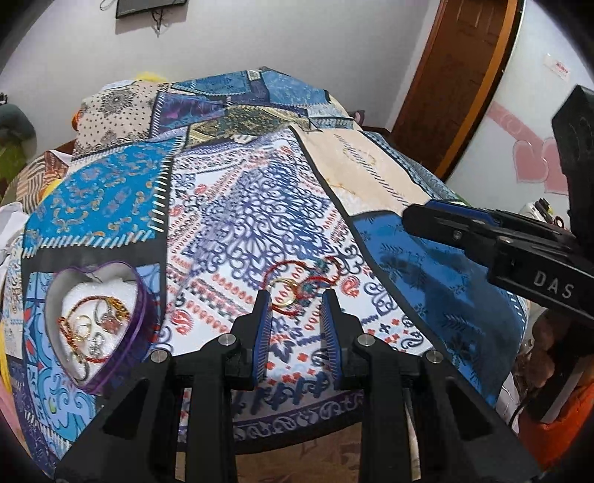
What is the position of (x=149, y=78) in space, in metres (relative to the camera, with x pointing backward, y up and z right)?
(-0.870, 0.942, -0.869)

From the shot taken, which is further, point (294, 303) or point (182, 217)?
point (182, 217)

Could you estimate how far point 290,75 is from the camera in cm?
127.9

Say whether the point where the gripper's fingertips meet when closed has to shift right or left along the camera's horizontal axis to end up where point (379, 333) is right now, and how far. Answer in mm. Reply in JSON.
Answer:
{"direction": "right", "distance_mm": 46}

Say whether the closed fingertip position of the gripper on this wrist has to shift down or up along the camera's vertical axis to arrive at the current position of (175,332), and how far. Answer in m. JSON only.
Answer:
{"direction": "down", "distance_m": 0.020}

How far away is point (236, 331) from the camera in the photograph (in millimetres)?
85

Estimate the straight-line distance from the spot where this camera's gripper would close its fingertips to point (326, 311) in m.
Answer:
0.03

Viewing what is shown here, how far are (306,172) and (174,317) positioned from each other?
181mm

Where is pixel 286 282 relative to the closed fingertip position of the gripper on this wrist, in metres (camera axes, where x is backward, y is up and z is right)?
(-0.013, 0.007, -0.007)

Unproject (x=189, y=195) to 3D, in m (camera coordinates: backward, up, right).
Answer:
(-0.229, 0.048, -0.119)

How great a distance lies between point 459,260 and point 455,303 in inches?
2.22

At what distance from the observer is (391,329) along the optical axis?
0.12 metres

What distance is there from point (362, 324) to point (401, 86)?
236.2 centimetres

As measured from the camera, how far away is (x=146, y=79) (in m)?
0.86

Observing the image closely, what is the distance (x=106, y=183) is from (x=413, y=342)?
0.35m

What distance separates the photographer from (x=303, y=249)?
0.530 ft

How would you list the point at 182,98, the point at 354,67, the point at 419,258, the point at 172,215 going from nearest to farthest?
1. the point at 419,258
2. the point at 172,215
3. the point at 182,98
4. the point at 354,67

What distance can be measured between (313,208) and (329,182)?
0.04m

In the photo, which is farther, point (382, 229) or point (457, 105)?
point (457, 105)

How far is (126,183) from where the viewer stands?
21.4 cm

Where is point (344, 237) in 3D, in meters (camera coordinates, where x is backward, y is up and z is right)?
(-0.175, 0.001, 0.036)

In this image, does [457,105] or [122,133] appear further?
[457,105]

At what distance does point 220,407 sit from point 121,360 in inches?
4.34

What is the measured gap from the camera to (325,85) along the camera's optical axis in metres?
1.45

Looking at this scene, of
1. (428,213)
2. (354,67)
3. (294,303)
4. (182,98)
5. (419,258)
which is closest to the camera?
(428,213)

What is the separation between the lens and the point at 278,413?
0.08 meters

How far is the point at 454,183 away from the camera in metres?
1.04
